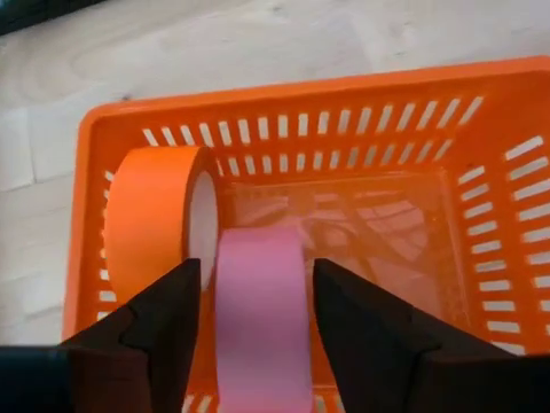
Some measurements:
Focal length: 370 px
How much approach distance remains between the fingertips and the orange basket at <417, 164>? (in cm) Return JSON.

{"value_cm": 5.7}

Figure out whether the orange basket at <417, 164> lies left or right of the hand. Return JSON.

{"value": "right"}

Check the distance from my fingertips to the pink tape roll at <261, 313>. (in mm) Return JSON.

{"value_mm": 15}

